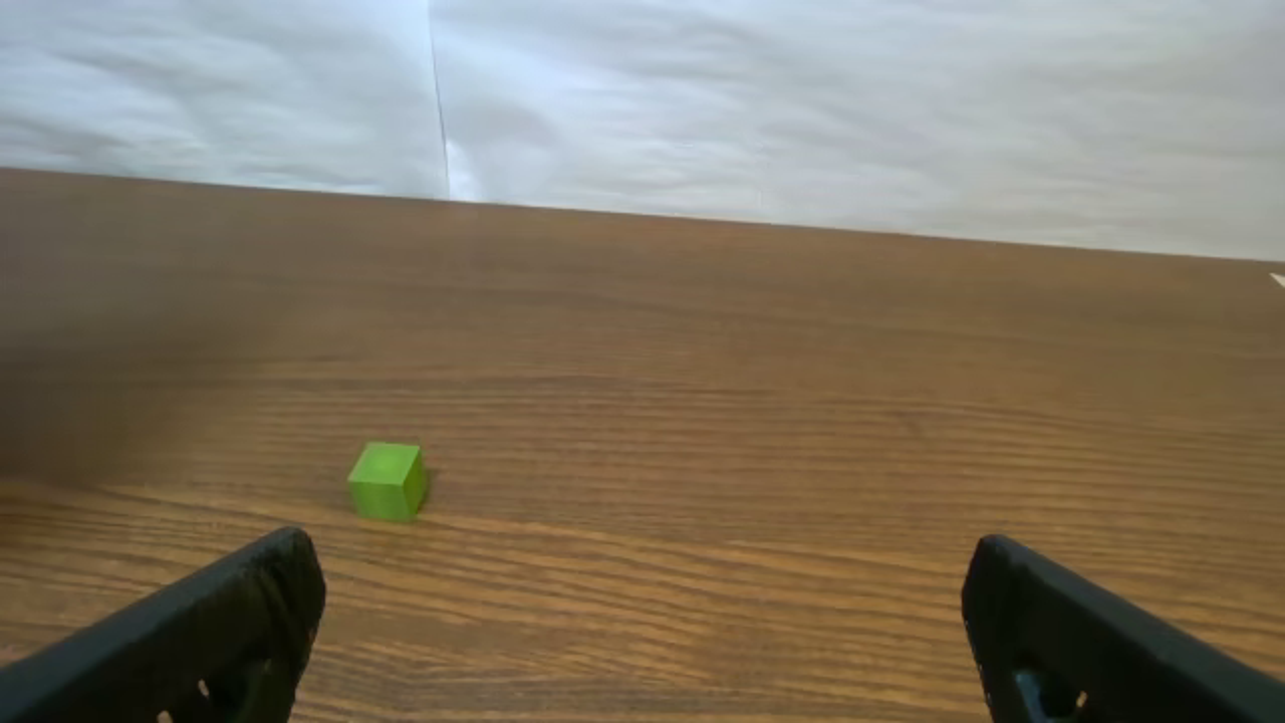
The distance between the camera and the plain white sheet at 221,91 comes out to 60.7 cm.
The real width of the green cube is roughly 3.6 cm.
